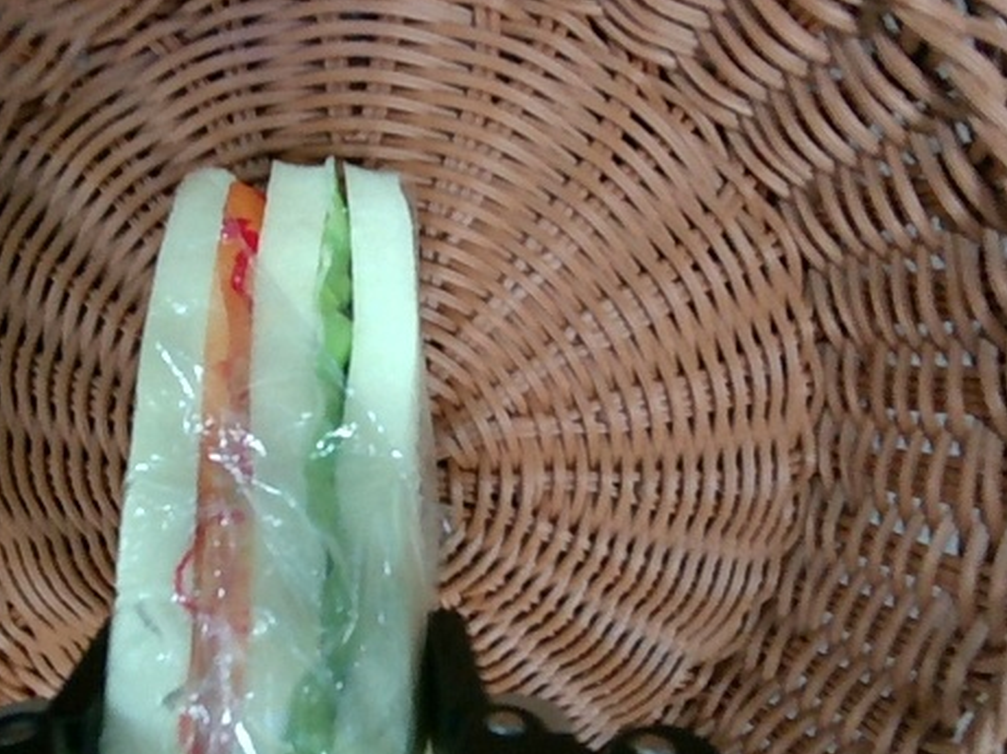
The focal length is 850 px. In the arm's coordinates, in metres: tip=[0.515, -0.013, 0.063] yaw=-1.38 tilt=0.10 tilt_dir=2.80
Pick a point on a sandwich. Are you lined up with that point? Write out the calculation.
Sandwich: pixel (267, 591)
Where the gripper would land: (329, 652)
Offset right in the image ≈ -0.006 m
Offset up in the image ≈ 0.026 m
Image right, in the arm's axes = (cos(yaw), sin(yaw)) = (cos(-1.38), sin(-1.38)) = (0.190, -0.982)
Image up, in the arm's axes = (-sin(yaw), cos(yaw)) = (0.982, 0.190)
Move = offset right * image right + offset up * image up = -0.006 * (0.190, -0.982) + 0.026 * (0.982, 0.190) = (0.024, 0.011) m
Target = tip + move = (0.515, -0.013) + (0.024, 0.011) = (0.539, -0.002) m
Length of the move = sqrt(0.024^2 + 0.011^2) = 0.026 m
Lined up (within 0.02 m)? 0.026 >= 0.02, so no
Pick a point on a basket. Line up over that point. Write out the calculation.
Basket: pixel (737, 280)
Where the gripper would land: (329, 652)
Offset right in the image ≈ 0.087 m
Offset up in the image ≈ 0.065 m
Image right, in the arm's axes = (cos(yaw), sin(yaw)) = (cos(-1.38), sin(-1.38)) = (0.190, -0.982)
Image up, in the arm's axes = (-sin(yaw), cos(yaw)) = (0.982, 0.190)
Move = offset right * image right + offset up * image up = 0.087 * (0.190, -0.982) + 0.065 * (0.982, 0.190) = (0.080, -0.073) m
Target = tip + move = (0.515, -0.013) + (0.080, -0.073) = (0.595, -0.086) m
Length of the move = sqrt(0.080^2 + (-0.073)^2) = 0.108 m
Lined up before the move (within 0.02 m)? 0.108 >= 0.02, so no
